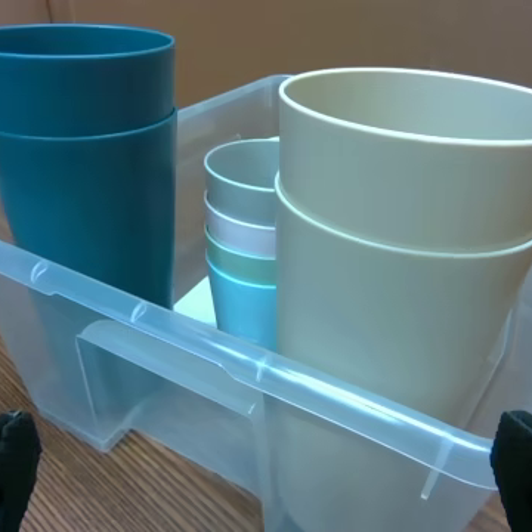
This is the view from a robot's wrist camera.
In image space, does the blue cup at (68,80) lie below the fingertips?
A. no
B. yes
A. no
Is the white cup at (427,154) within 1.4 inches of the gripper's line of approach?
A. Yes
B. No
B. No
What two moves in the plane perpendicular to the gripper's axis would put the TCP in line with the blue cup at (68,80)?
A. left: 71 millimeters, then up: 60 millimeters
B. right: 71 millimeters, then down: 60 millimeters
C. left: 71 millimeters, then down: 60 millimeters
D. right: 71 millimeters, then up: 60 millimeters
A. left: 71 millimeters, then up: 60 millimeters
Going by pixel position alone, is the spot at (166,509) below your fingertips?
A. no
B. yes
B. yes
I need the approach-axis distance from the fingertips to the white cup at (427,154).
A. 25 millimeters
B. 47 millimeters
B. 47 millimeters
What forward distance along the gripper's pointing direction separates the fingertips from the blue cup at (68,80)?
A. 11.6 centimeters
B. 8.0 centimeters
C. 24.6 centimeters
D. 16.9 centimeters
A. 11.6 centimeters
